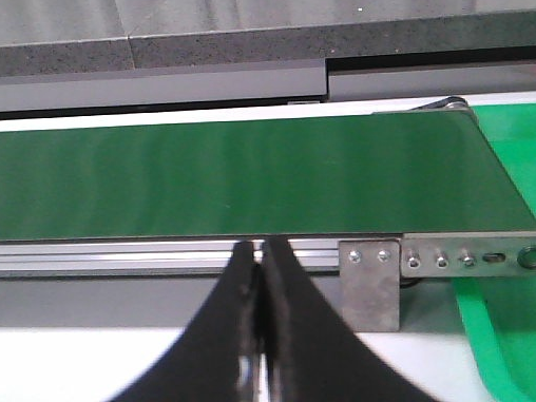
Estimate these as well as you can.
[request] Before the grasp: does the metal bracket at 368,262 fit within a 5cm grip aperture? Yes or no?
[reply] Yes
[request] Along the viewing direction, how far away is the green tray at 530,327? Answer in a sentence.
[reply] The estimated depth of the green tray at 530,327 from the camera is 30.7cm.
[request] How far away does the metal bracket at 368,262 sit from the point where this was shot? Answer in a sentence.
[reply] Measured from the camera, the metal bracket at 368,262 is 29.4cm away.
